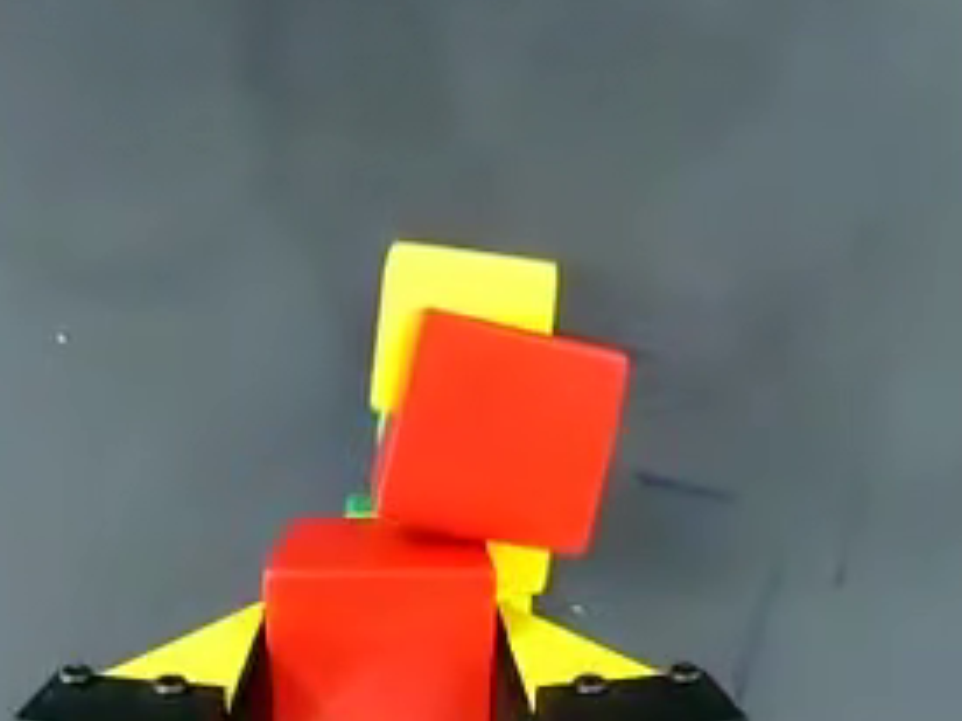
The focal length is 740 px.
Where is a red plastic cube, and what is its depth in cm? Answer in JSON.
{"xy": [498, 442], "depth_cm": 9.8}
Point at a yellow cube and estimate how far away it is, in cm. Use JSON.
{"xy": [428, 281], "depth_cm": 12.9}
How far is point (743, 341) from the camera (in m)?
0.22
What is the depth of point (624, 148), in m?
0.22
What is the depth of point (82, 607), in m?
0.20
